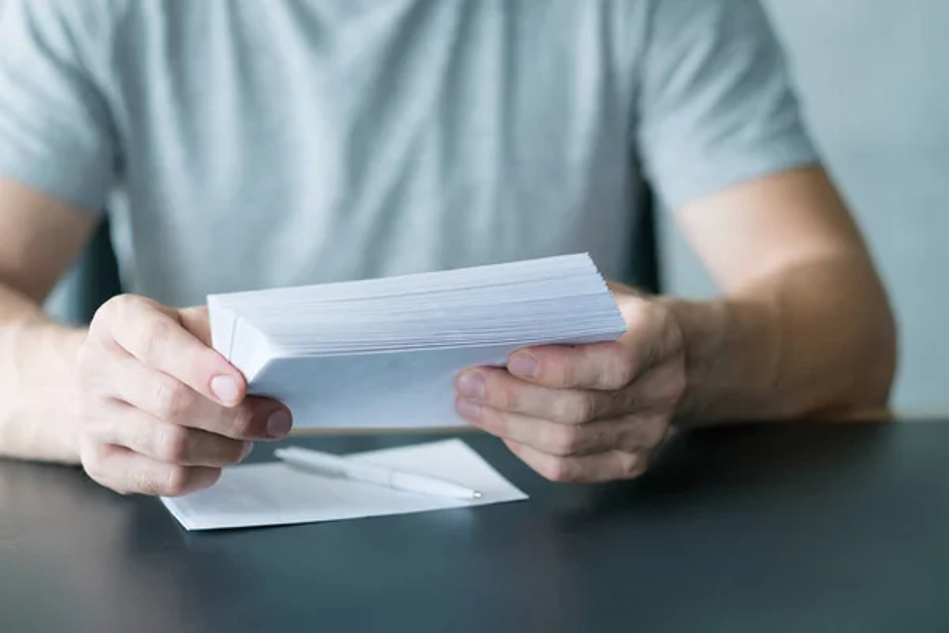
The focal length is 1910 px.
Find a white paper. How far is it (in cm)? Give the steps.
Position in the image: (332, 492)
Opposite edges: (168, 508), (522, 492)
Size in pixels = √((522 − 168)² + (508 − 492)²) = 354 px
Real size ≈ 21.0 cm
Distance = focal length × real size / size in pixels = 1910 × 21.0 / 354 = 113.3 cm
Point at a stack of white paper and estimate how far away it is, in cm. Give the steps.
Position in the image: (404, 337)
Opposite edges: (233, 363), (612, 303)
Size in pixels = √((612 − 233)² + (363 − 303)²) = 384 px
Real size ≈ 20.1 cm
Distance = focal length × real size / size in pixels = 1910 × 20.1 / 384 = 100.0 cm
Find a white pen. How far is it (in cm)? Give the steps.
Position in the image: (372, 473)
Opposite edges: (274, 453), (480, 496)
Size in pixels = √((480 − 274)² + (496 − 453)²) = 210 px
Real size ≈ 12.8 cm
Distance = focal length × real size / size in pixels = 1910 × 12.8 / 210 = 116.4 cm
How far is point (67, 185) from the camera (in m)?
1.462
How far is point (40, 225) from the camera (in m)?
1.439
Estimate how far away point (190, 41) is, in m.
1.517
